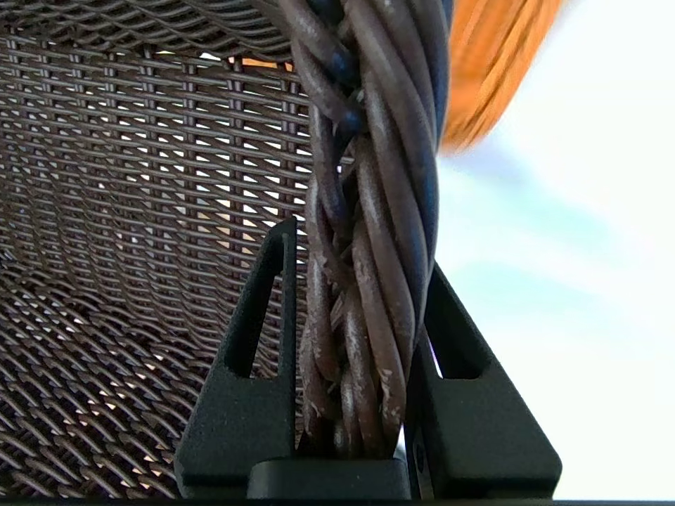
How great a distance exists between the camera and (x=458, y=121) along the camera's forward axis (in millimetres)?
294

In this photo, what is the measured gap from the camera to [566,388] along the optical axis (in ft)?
1.072

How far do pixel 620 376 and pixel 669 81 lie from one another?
0.180 meters

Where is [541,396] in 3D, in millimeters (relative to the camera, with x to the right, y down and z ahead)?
(145, 102, 336)

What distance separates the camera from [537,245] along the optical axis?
0.324m

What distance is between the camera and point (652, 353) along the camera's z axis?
0.973 feet

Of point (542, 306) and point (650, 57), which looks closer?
point (650, 57)

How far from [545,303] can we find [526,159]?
100 mm

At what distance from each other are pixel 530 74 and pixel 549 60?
13mm

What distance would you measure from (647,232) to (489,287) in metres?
0.101

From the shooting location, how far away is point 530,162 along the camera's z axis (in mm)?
319

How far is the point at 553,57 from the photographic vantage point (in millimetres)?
303

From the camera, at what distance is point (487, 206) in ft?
1.111

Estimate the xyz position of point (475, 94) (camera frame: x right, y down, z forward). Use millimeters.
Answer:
(84, -97, 286)

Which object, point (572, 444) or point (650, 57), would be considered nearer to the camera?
point (650, 57)

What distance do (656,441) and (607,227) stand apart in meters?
0.138

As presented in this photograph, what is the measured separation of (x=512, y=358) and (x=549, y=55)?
0.209m

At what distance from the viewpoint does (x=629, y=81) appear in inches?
11.15

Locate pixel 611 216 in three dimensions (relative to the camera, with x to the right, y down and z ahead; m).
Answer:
(0.170, -0.023, 0.298)

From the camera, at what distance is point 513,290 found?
13.27 inches
